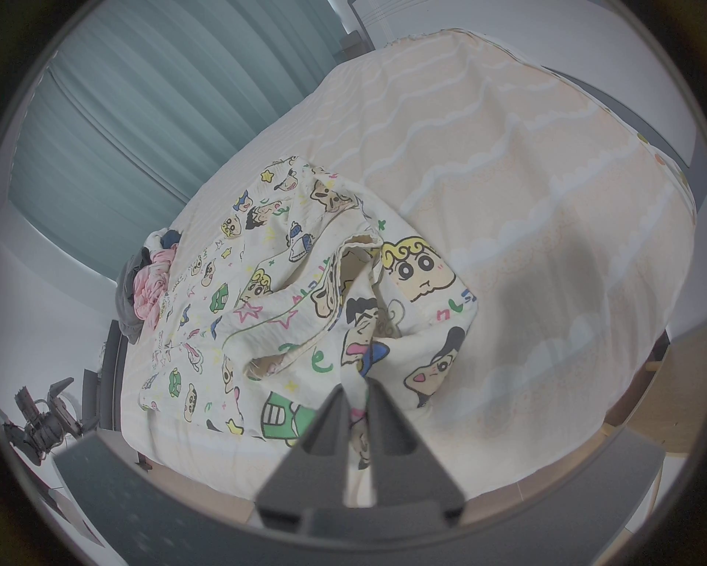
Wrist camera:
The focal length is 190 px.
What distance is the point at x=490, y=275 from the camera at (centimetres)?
approximately 11 cm
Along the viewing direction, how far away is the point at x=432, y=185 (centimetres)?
approximately 15 cm
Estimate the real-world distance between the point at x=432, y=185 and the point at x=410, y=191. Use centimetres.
approximately 2 cm
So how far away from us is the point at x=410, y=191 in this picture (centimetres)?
approximately 16 cm
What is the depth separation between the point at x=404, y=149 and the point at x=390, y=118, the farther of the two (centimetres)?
approximately 3 cm
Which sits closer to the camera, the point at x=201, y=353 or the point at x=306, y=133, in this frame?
the point at x=201, y=353
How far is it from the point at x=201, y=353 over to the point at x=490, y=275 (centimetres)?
approximately 31 cm
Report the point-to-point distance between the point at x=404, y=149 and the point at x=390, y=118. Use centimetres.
approximately 8 cm
